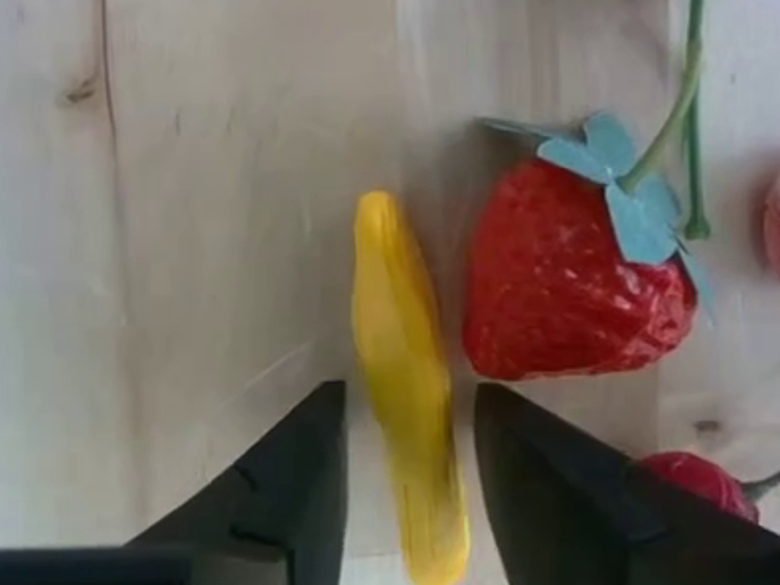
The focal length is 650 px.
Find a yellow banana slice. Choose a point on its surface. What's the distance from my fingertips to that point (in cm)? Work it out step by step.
Where the fingertips would meet: pixel (428, 410), depth ≈ 10.9 cm
Yellow banana slice: pixel (405, 412), depth ≈ 10.2 cm
Forward = object depth − fingertip depth = 10.2 − 10.9 = -0.7 cm
Right of the fingertips ≈ -0.4 cm
Down from the fingertips ≈ -0.1 cm
Total distance = √(forward² + right² + down²) = √((-0.7)² + (-0.4)² + (-0.1)²) = 0.8 cm
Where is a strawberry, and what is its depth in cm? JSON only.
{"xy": [563, 271], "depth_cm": 7.9}
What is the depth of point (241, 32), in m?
0.100
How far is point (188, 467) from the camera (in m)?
0.112
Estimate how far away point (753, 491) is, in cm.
11.7
